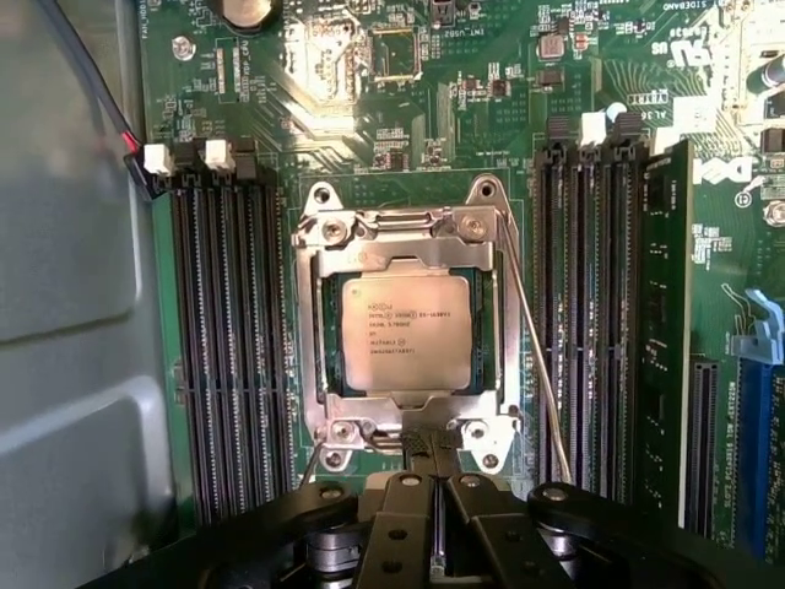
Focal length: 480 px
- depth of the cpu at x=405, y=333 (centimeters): 16.3
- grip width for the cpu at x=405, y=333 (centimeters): 4.3
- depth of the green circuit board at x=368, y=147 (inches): 6.5
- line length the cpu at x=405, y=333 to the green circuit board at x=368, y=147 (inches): 2.5
